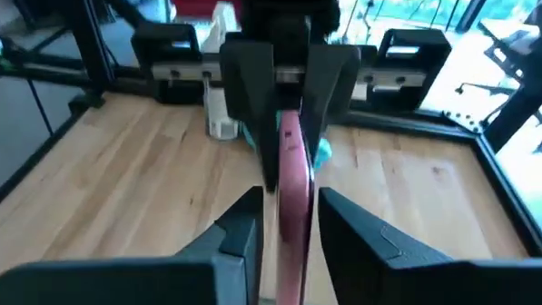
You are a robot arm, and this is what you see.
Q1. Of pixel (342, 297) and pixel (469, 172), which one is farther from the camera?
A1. Pixel (469, 172)

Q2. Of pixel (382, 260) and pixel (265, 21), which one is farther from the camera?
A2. Pixel (265, 21)

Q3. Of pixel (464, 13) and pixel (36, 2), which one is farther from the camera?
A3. Pixel (464, 13)

